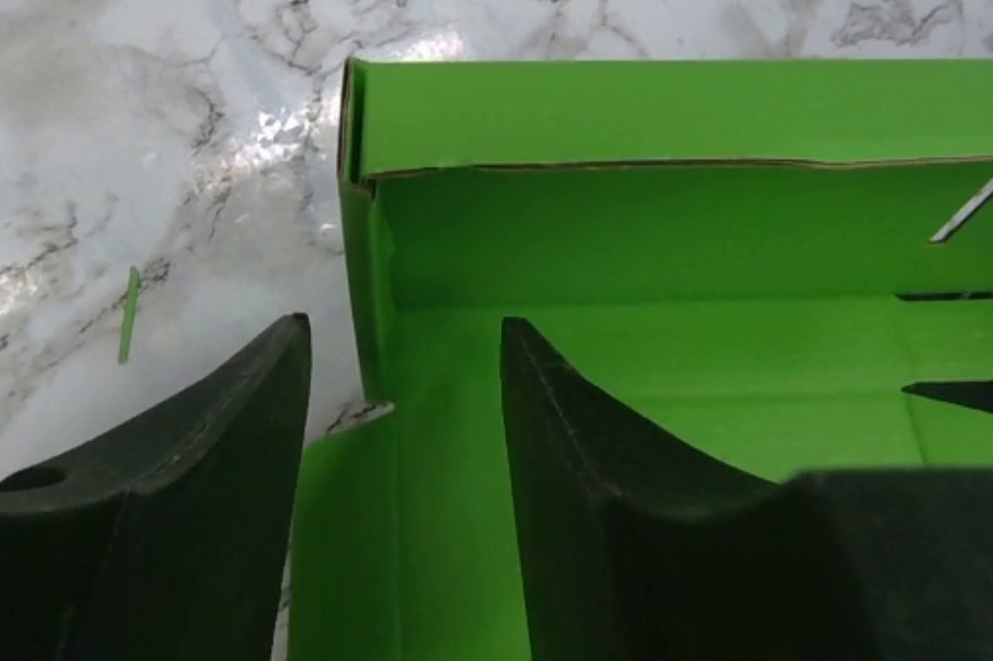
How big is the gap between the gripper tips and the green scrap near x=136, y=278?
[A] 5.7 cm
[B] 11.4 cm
[B] 11.4 cm
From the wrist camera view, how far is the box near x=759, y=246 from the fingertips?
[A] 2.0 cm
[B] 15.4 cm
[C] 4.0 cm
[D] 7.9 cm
[D] 7.9 cm
